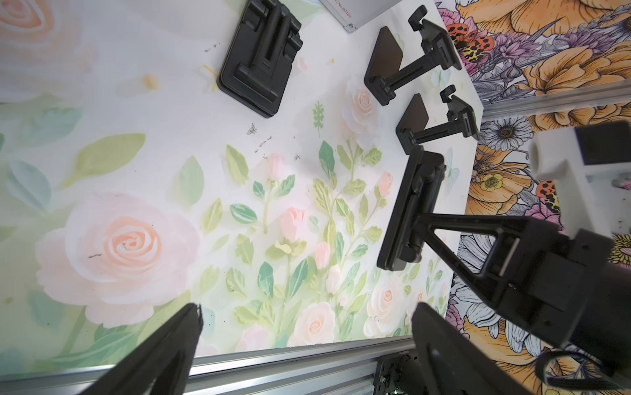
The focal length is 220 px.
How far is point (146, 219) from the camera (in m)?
0.206
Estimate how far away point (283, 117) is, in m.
0.289
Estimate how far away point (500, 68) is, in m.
0.645
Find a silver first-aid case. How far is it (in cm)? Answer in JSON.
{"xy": [353, 13], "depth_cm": 31.4}
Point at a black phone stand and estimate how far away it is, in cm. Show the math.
Position in the image: (266, 44)
Opposite edges: (231, 43), (291, 66)
Span in pixels = √((291 - 231)² + (66 - 43)²) = 64 px
True span ≈ 7.0 cm
Distance = focal length × true span / span in pixels = 220 × 7.0 / 64 = 24.1 cm
